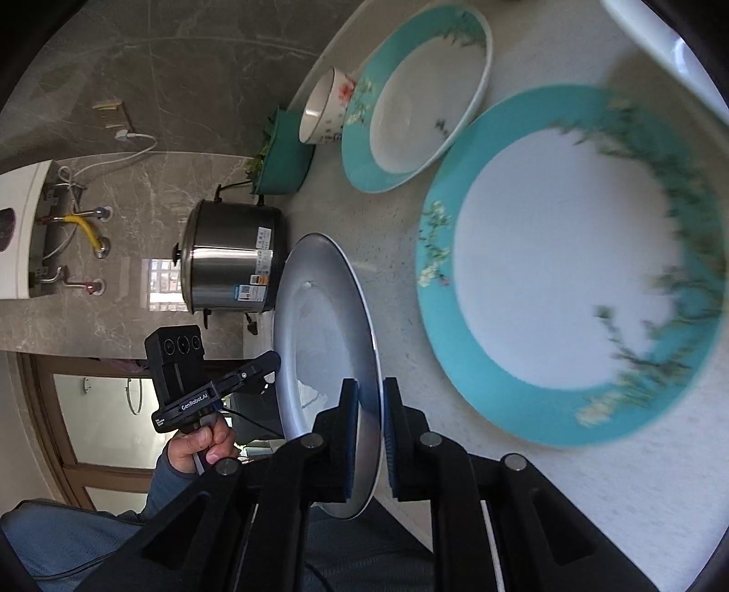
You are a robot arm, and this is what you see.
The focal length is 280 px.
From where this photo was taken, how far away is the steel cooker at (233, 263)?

about 41.7 cm

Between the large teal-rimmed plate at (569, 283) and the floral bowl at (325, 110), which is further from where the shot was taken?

the floral bowl

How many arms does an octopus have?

An octopus has eight arms.

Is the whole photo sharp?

No, parts of it look soft or blurred, such as the flower pattern on the nearest plate.

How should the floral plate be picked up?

Grip it gently by the rim and keep it level, since it may chip or break if dropped.

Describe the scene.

The view is turned sideways and shows a pale countertop with dishes, a metal pot-like appliance and a green planter. Black gripper jaws are at a round silvery piece of dishware in the foreground. A person in dark blue clothing holds another black device nearby, with a tiled wall and a door behind.

